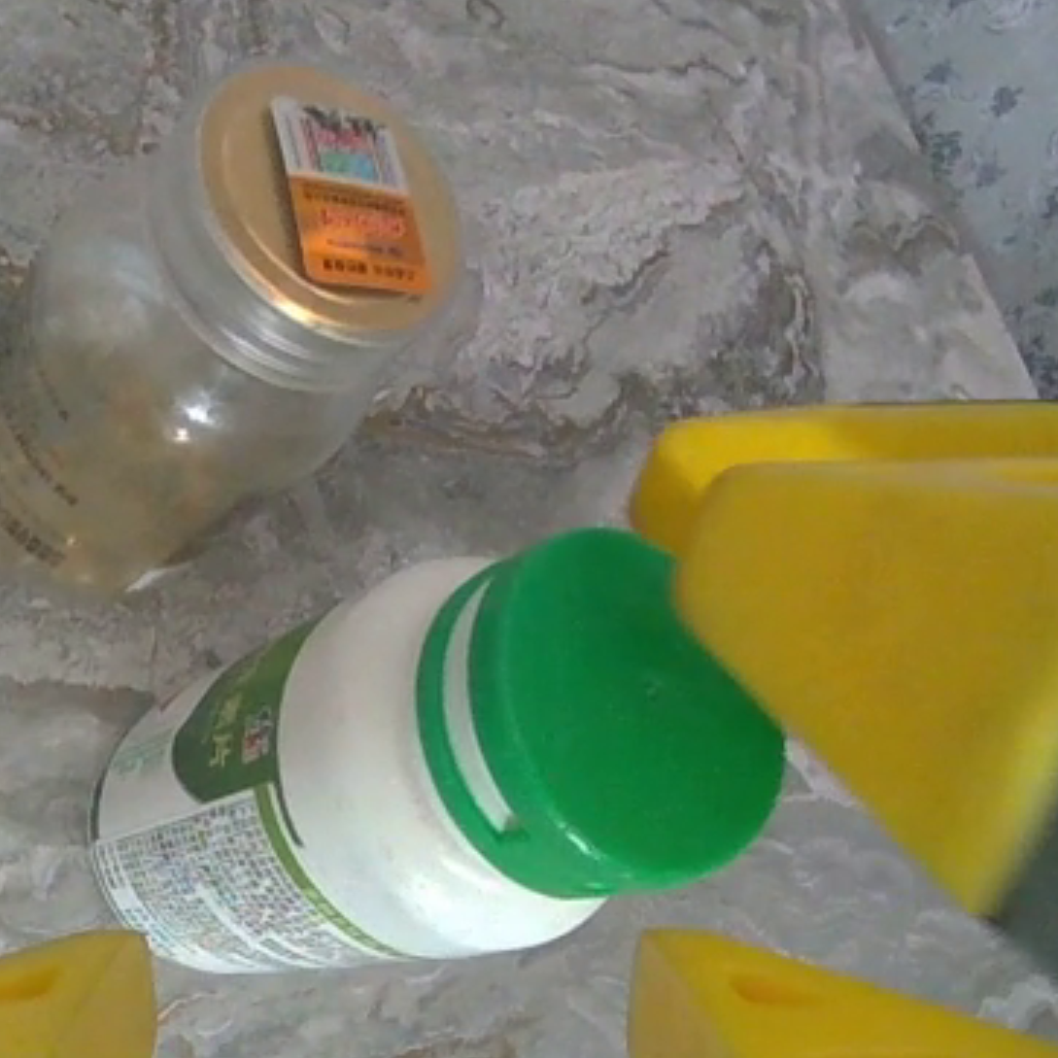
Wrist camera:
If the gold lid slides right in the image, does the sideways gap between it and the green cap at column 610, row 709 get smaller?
yes
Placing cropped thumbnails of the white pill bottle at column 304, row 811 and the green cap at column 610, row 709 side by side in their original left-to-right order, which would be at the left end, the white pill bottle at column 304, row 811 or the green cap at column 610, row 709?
the white pill bottle
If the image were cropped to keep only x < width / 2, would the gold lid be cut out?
no
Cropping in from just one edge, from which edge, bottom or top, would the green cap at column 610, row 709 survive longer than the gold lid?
top
